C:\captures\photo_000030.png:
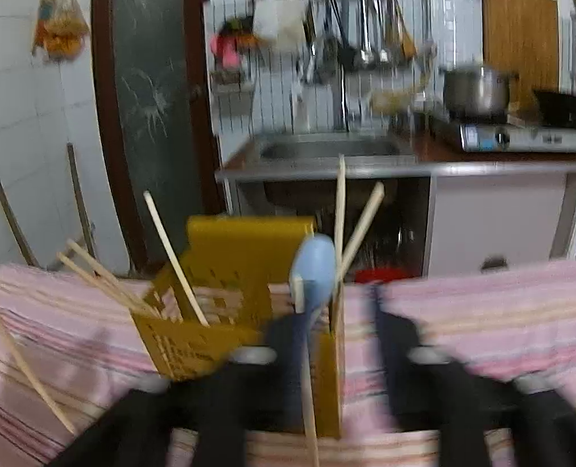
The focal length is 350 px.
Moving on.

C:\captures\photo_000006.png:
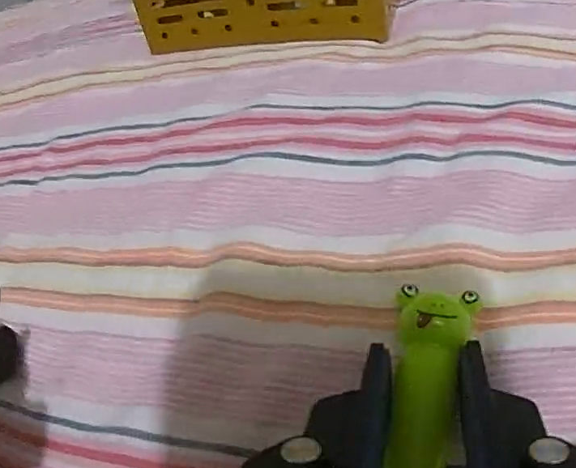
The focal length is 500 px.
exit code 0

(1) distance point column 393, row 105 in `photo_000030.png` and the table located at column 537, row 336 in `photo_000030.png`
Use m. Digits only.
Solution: 1.22
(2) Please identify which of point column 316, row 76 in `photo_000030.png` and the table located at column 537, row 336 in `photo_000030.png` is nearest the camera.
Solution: table located at column 537, row 336 in `photo_000030.png`
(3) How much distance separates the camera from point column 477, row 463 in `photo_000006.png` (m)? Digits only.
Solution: 0.08
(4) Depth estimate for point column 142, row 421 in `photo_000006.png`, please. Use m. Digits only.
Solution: 0.14
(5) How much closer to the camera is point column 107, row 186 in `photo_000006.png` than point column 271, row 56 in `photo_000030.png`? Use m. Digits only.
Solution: 1.11
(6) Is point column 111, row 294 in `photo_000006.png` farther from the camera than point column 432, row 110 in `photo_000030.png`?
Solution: No
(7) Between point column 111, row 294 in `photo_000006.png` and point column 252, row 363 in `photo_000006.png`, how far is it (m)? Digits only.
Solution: 0.06
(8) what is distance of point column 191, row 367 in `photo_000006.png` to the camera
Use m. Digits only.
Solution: 0.14
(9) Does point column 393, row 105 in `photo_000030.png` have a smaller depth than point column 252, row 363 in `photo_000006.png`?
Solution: No
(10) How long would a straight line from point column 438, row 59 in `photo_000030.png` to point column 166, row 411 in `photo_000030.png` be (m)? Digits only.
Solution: 1.54
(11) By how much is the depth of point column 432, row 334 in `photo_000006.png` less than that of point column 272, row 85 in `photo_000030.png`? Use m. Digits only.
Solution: 1.26
